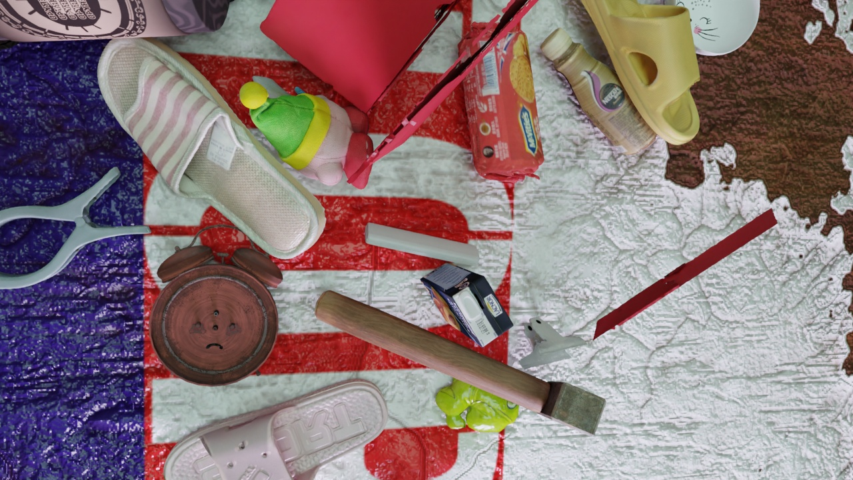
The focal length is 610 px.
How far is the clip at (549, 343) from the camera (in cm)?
70.8
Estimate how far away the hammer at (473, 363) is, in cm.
64.1
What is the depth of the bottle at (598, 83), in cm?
69.9
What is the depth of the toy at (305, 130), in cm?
60.1
